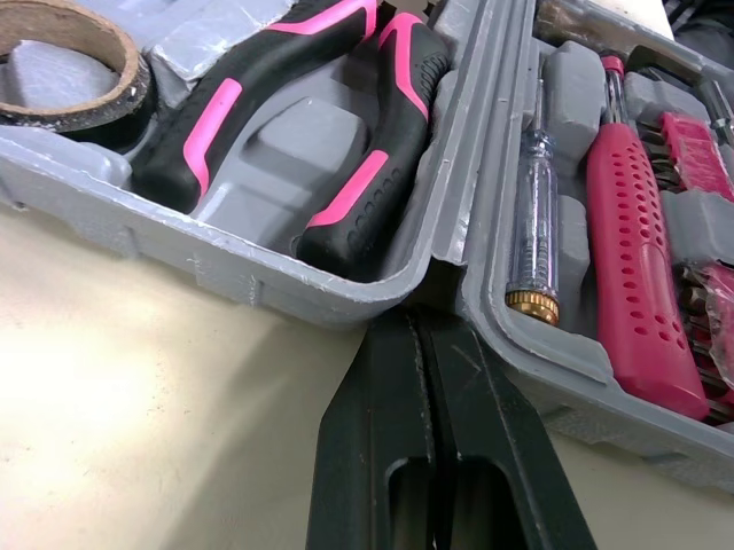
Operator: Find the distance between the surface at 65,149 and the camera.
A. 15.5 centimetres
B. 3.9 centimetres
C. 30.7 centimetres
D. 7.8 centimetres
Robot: D.
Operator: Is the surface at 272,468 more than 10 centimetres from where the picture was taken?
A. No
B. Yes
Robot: A.
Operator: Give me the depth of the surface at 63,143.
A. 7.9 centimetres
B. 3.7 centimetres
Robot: A.
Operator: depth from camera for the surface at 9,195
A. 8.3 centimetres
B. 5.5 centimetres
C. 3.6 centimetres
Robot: A.
